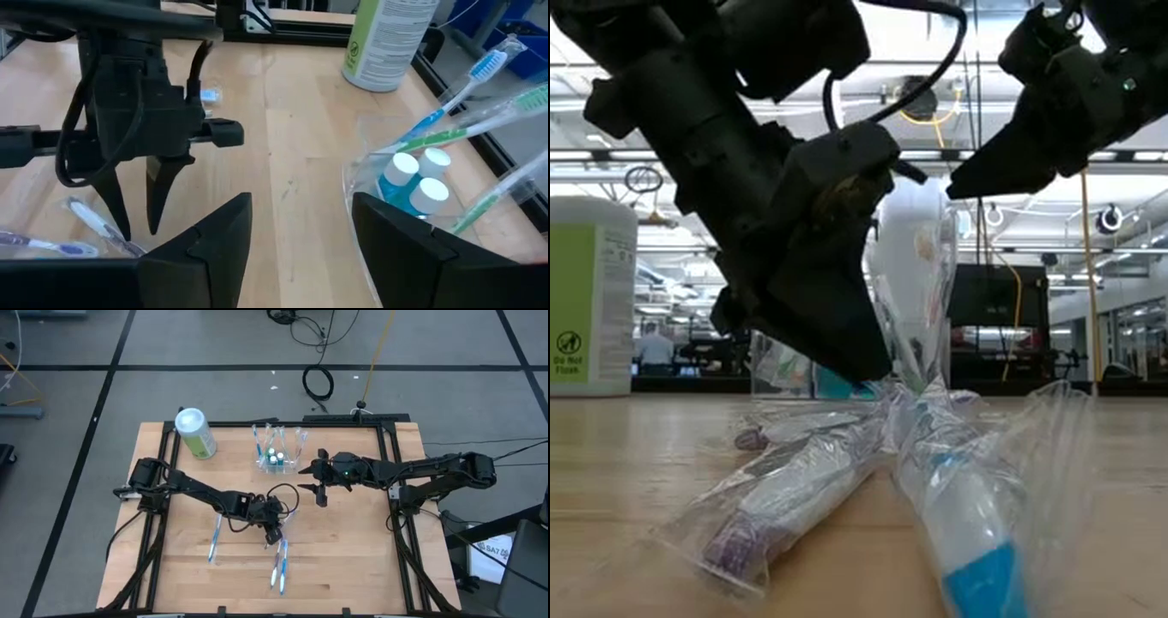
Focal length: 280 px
**Question:** Check whether the station seen at (x=299, y=248) sits less than 9 inches away from the jaw tips.
**Answer:** yes

